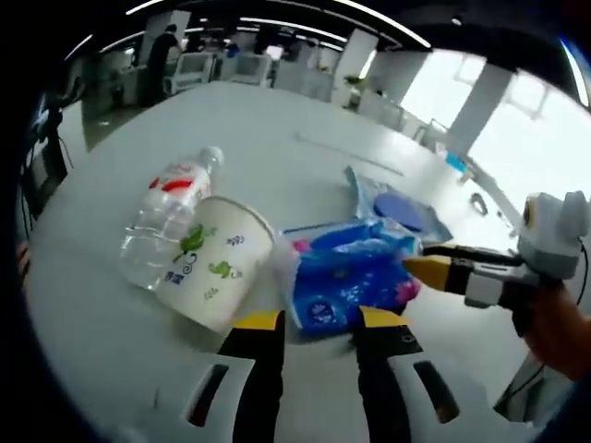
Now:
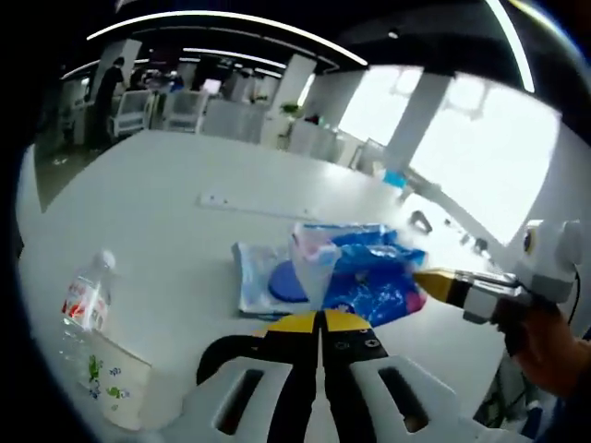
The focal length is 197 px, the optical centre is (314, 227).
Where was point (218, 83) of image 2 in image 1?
[280, 50]
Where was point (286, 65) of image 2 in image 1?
[347, 39]
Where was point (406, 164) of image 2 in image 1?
[465, 153]
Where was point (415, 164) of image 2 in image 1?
[473, 154]
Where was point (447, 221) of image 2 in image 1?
[499, 213]
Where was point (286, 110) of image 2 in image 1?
[350, 81]
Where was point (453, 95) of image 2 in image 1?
[515, 91]
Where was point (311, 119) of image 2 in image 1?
[375, 92]
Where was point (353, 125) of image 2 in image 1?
[416, 103]
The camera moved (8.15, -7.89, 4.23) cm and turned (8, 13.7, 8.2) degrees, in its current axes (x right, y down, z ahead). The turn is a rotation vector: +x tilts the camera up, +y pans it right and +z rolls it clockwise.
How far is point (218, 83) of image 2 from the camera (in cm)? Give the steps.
In image 1: (280, 50)
Lens distortion: too large to triangulate
Estimated depth ~ 212.9 cm
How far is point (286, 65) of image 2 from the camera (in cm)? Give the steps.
In image 1: (347, 39)
Lens distortion: too large to triangulate
Estimated depth ~ 406.5 cm
